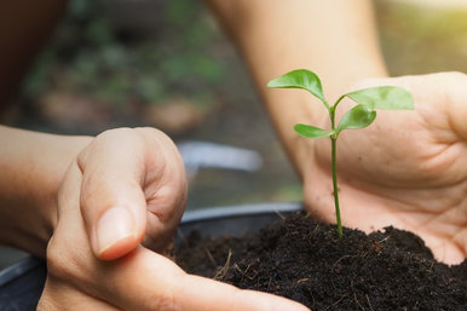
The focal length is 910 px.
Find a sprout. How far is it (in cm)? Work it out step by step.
Pixel: (349, 119)
Endpoints: (267, 86), (413, 108)
Apparent size = sqrt((413 - 267)^2 + (108 - 86)^2) = 148 px
Real size ≈ 5.3 cm
Depth = focal length * real size / apparent size = 910 * 5.3 / 148 = 32.6 cm
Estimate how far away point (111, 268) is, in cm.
31.1
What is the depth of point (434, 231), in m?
0.400
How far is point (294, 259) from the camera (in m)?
0.345
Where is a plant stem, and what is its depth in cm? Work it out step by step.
Pixel: (334, 168)
Endpoints: (332, 105), (339, 237)
Apparent size = sqrt((339 - 332)^2 + (237 - 105)^2) = 132 px
Real size ≈ 4.8 cm
Depth = focal length * real size / apparent size = 910 * 4.8 / 132 = 33.1 cm
